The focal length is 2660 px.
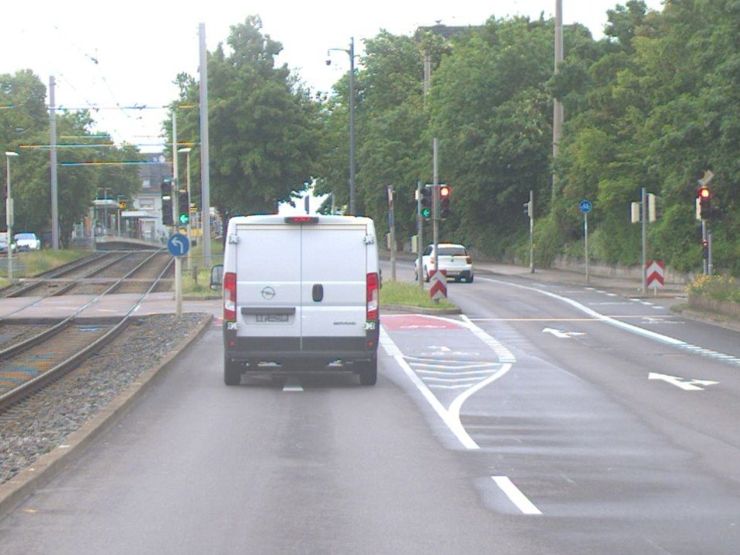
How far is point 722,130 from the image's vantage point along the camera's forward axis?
6545 cm

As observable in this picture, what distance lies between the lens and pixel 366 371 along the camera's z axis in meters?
34.6

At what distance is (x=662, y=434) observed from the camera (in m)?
25.7

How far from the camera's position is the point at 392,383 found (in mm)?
34123

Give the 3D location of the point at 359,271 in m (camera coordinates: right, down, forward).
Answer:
(-0.13, -0.08, 33.70)

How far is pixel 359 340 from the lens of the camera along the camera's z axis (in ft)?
110

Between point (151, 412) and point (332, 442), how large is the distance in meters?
5.03

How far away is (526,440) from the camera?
24.7 m

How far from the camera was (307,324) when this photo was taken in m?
33.5

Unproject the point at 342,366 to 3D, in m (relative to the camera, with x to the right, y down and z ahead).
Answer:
(-0.37, 1.15, 34.56)

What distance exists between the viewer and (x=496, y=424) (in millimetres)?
27464

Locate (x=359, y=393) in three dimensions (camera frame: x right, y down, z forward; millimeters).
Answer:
(-128, 1417, 32826)

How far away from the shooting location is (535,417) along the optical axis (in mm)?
28299
